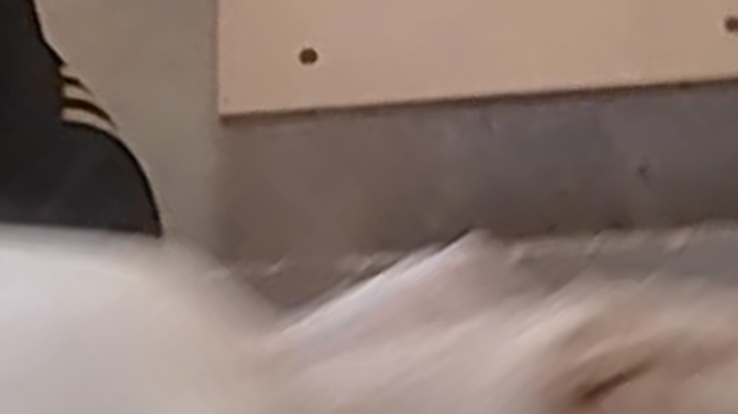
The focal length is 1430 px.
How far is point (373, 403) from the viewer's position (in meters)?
0.24

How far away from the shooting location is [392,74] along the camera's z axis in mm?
814

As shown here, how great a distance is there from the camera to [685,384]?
26.5 centimetres

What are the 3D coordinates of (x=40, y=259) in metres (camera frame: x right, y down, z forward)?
(-0.059, 0.009, 0.265)

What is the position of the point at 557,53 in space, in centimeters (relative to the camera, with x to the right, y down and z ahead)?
(10.8, -8.8, 81.9)

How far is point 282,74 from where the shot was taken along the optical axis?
2.701ft

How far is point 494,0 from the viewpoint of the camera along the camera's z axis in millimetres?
832

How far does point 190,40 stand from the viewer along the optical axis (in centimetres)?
115.3

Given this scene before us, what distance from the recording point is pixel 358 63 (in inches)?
32.13

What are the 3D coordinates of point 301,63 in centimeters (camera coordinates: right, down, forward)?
(-3.8, -8.2, 82.0)

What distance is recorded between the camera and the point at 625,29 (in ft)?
2.68

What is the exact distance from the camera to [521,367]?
0.780 feet
